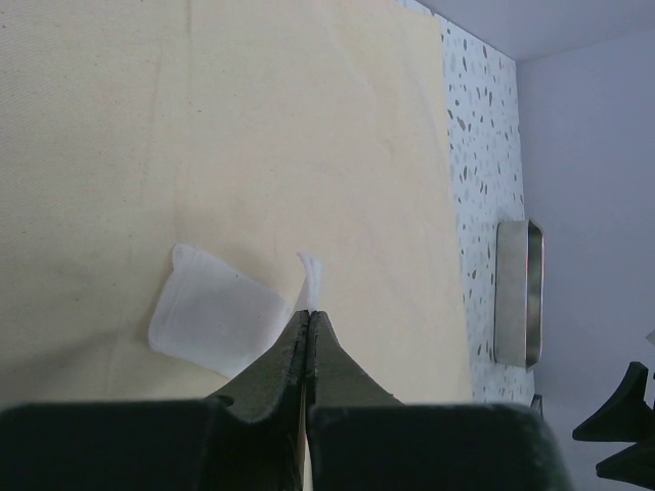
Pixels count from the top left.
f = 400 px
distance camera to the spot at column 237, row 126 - 196 millimeters
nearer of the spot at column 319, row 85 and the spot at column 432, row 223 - the spot at column 319, row 85
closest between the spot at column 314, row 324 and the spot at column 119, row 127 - the spot at column 314, row 324
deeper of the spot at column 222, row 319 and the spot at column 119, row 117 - the spot at column 222, row 319
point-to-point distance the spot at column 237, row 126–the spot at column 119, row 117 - 59 millimeters
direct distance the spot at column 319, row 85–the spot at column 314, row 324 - 178 millimeters
